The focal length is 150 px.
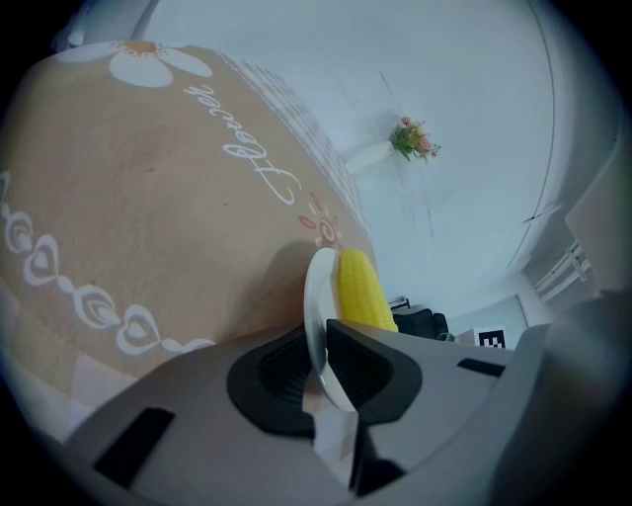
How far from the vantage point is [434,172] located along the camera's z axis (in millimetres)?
585

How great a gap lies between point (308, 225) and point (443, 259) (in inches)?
56.75

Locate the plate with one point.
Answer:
[319,295]

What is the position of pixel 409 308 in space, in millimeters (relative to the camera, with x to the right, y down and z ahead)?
(1264, 838, 1838)

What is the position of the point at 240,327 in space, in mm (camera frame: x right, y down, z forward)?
(-44, 43, 72)

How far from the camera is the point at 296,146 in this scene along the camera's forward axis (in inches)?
8.86

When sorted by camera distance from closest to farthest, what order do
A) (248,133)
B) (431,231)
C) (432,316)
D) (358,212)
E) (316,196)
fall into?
(248,133) < (316,196) < (358,212) < (431,231) < (432,316)

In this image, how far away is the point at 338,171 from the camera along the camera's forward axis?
427mm

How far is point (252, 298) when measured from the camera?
8.5 cm

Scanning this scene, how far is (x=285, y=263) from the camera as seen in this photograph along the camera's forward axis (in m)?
0.120

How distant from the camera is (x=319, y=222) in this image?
196 millimetres

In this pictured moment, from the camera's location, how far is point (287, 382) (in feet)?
0.212

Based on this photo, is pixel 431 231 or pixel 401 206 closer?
pixel 401 206

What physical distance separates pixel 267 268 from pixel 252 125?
17.4 cm

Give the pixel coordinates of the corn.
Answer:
[360, 290]

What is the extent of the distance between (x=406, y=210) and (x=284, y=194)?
84.5cm

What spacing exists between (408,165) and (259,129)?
0.706m

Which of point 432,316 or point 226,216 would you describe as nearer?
point 226,216

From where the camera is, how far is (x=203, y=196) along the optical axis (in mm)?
76
